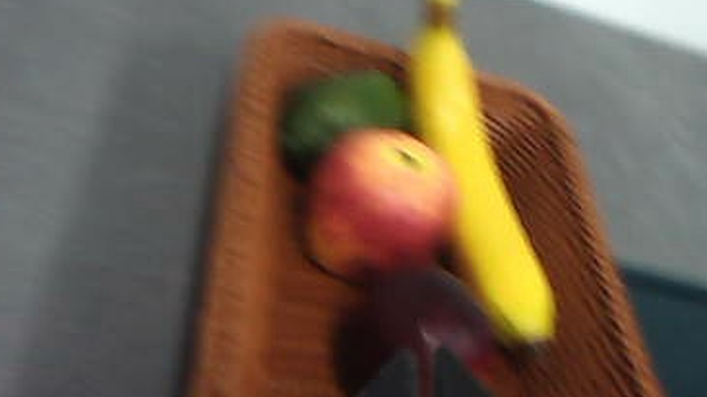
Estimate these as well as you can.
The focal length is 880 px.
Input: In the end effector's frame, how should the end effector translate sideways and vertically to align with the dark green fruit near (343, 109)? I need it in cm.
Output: left 4.2 centimeters; down 5.8 centimeters
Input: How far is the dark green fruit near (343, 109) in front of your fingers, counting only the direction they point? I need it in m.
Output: 0.320 meters
